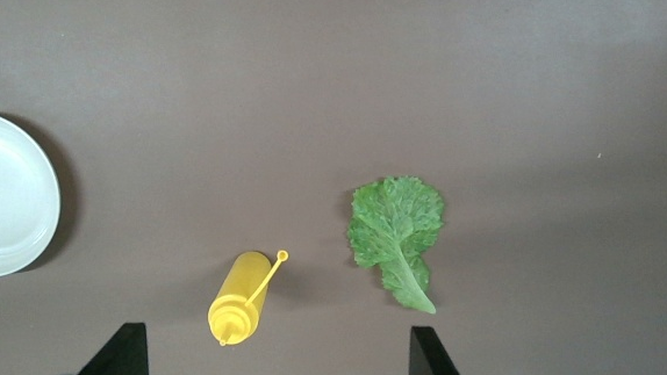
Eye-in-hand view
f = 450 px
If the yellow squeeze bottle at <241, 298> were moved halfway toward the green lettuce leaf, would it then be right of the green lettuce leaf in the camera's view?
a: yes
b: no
b: no
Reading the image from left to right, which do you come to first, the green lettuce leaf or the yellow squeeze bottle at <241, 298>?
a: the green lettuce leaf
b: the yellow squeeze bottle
b: the yellow squeeze bottle
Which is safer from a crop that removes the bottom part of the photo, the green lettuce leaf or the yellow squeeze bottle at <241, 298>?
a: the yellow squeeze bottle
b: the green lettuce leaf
b: the green lettuce leaf
